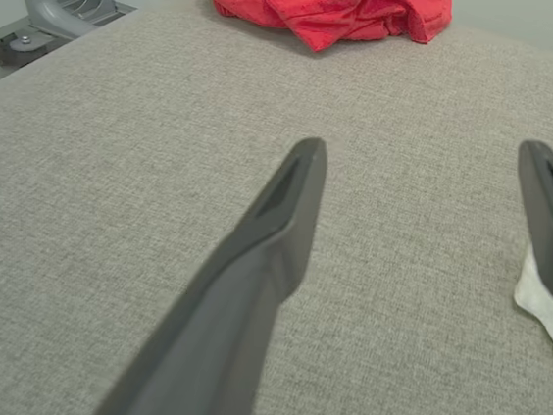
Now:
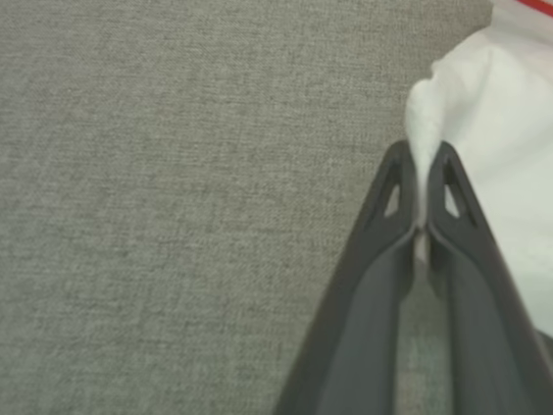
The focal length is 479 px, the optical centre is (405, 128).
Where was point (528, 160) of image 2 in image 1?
out of view
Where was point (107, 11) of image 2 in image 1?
[355, 120]
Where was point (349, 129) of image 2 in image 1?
[495, 226]
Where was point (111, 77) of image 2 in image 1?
[358, 161]
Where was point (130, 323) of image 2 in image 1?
[367, 299]
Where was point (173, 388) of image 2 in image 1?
[388, 340]
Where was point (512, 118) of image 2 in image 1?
out of view
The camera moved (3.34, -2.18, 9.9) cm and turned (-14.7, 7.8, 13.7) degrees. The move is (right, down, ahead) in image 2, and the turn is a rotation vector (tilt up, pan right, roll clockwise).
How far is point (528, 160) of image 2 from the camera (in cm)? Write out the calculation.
Match in image 1: out of view, so can't triangulate
Depth by eye ≈ 12.6 cm
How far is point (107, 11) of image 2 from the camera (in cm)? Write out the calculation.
Match in image 1: (355, 120)
Lens distortion: small
Without the rotation = (355, 120) rotated by (14.7, -7.8, -13.7) degrees = (269, 14)
Parallax in x = 269 - 107 = 162 px
Pixels from centre = 269 - 405 = -136 px
Depth = (focal length * move right - pixels from centre * move ahead) / parallax = (479 * 3.34 - (-136) * 9.9) / 162 = (1599.86 - (-1346.4)) / 162 = 2946.26 / 162 = 18.2 cm
